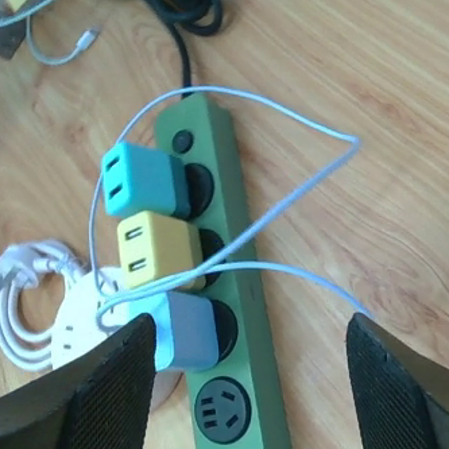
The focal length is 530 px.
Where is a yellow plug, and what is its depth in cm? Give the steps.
Location: (158, 244)
Edges: (120, 256), (197, 229)
Span in pixels = √((197 − 120)² + (256 − 229)²) = 82 px
Real span ≈ 4.7 cm
Depth = focal length × real span / span in pixels = 530 × 4.7 / 82 = 30.4 cm
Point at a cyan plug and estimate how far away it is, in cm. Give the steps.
Location: (143, 177)
Edges: (102, 178), (186, 180)
Span in pixels = √((186 − 102)² + (180 − 178)²) = 84 px
Real span ≈ 4.9 cm
Depth = focal length × real span / span in pixels = 530 × 4.9 / 84 = 30.9 cm
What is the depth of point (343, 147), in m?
0.312
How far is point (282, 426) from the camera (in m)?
0.292
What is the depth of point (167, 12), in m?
0.372
